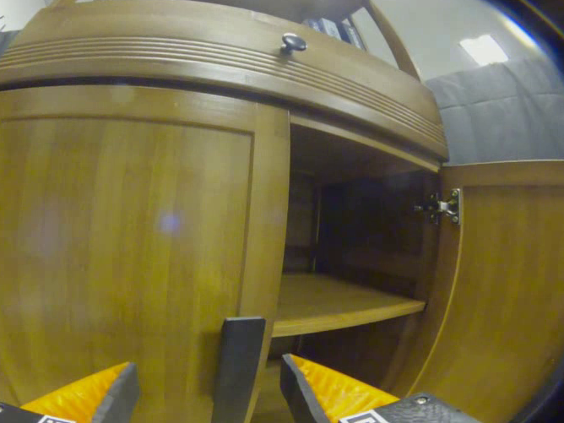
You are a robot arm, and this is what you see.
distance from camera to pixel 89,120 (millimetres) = 131
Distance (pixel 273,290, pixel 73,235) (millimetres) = 141
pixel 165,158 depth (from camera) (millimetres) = 155
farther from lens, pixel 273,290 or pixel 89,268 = pixel 273,290
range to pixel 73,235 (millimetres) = 127
